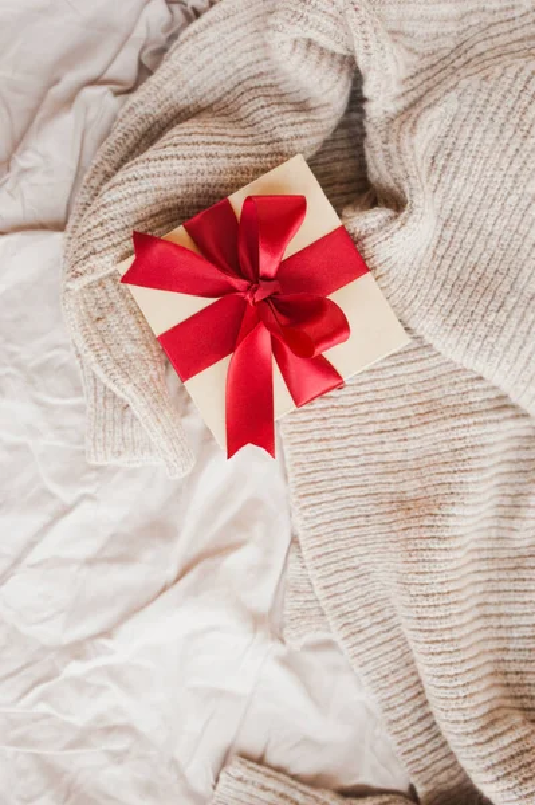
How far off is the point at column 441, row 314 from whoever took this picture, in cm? approx. 80 cm
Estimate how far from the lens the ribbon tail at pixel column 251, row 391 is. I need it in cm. approx. 72 cm
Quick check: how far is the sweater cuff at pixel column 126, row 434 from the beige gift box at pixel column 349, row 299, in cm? approx. 21 cm
